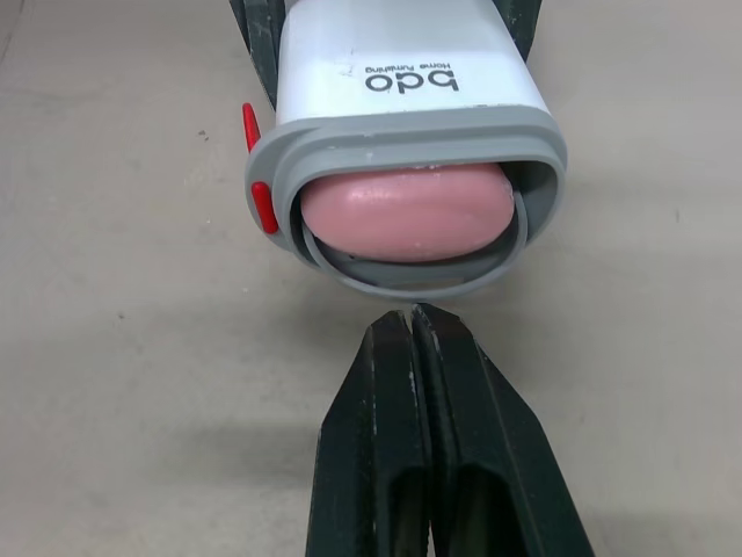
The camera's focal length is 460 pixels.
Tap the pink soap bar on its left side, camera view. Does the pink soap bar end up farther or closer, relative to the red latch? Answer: Farther
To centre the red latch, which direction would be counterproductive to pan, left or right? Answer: Right
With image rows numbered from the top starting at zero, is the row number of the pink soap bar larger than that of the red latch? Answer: Yes
